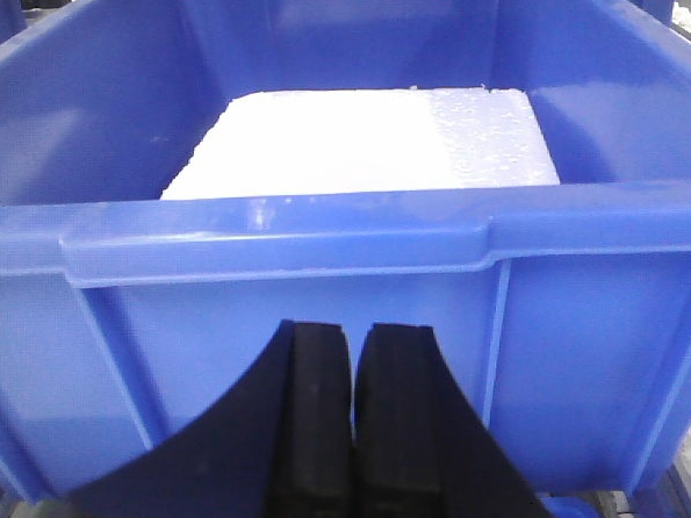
the spot at (675,42) compared to the spot at (539,237), nearer: spot at (539,237)
sensor-to-spot at (62,86) distance (cm): 32.9
farther target (the spot at (528,73), the spot at (382,490)): spot at (528,73)
distance the spot at (62,86) to the spot at (675,42) (cm): 32.2
farther from lens, the spot at (105,67) or the spot at (328,71): spot at (328,71)
est. distance the spot at (528,73) to the spot at (382,490) (cm): 42.1
